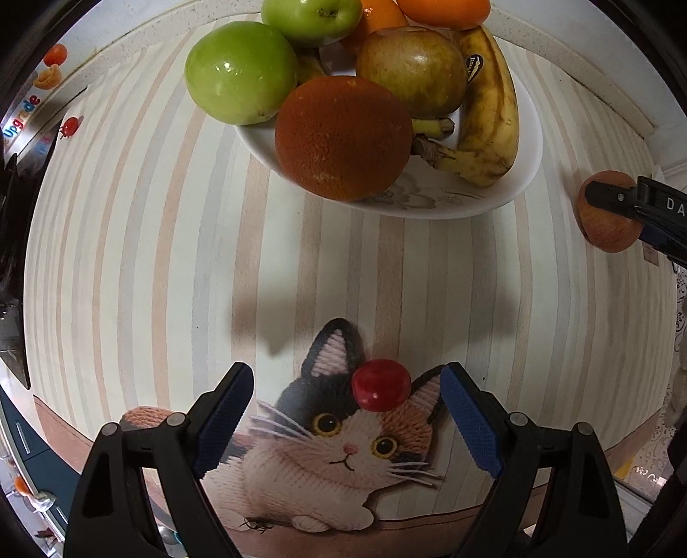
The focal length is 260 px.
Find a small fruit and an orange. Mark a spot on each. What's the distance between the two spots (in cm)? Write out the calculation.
Small fruit: pixel (381, 385), depth ≈ 12.3 cm
Orange: pixel (341, 137), depth ≈ 7.5 cm
Difference across the image ≈ 9.7 cm
Depth difference = 12.3 - 7.5 = 4.8 cm
Straight-line distance = √(difference across the image² + depth difference²) = √(9.7² + 4.8²) = 10.8 cm
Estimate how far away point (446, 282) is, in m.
0.146
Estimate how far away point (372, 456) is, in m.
0.141
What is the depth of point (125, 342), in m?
0.141
